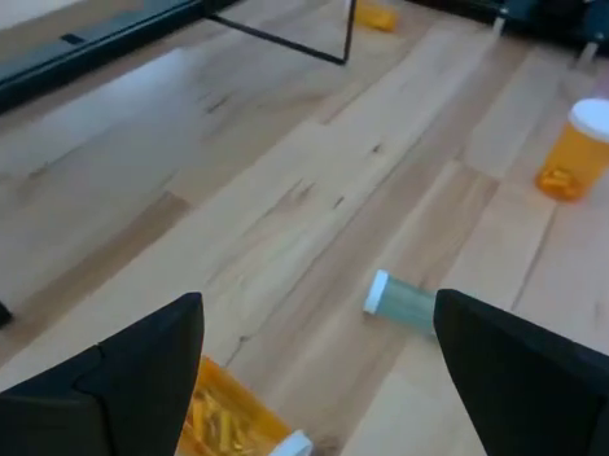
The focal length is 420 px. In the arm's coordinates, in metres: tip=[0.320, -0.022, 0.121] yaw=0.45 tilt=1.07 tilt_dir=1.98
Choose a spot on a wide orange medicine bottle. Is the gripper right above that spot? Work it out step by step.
Wide orange medicine bottle: pixel (605, 125)
Where the gripper would land: (284, 438)
Error right in the picture ≈ 0.220 m
Error up in the picture ≈ 0.193 m
Picture right, in the arm's axes = (cos(yaw), sin(yaw)) = (cos(0.45), sin(0.45)) = (0.900, 0.435)
Picture up, in the arm's axes = (-sin(yaw), cos(yaw)) = (-0.435, 0.900)
Move = error right × picture right + error up × picture up = 0.220 × (0.900, 0.435) + 0.193 × (-0.435, 0.900) = (0.114, 0.269) m
New position = tip + move = (0.320, -0.022) + (0.114, 0.269) = (0.434, 0.247) m
Length of the move = √(0.114² + 0.269²) = 0.292 m
Lined up (within 0.02 m)? 0.292 ≥ 0.02, so no
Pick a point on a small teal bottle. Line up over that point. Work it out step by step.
Small teal bottle: pixel (398, 302)
Where the gripper would land: (284, 438)
Error right in the picture ≈ 0.068 m
Error up in the picture ≈ 0.078 m
Picture right, in the arm's axes = (cos(yaw), sin(yaw)) = (cos(0.45), sin(0.45)) = (0.900, 0.435)
Picture up, in the arm's axes = (-sin(yaw), cos(yaw)) = (-0.435, 0.900)
Move = error right × picture right + error up × picture up = 0.068 × (0.900, 0.435) + 0.078 × (-0.435, 0.900) = (0.027, 0.100) m
New position = tip + move = (0.320, -0.022) + (0.027, 0.100) = (0.347, 0.078) m
Length of the move = √(0.027² + 0.100²) = 0.104 m
Lined up before moving (within 0.02 m)? 0.104 ≥ 0.02, so no
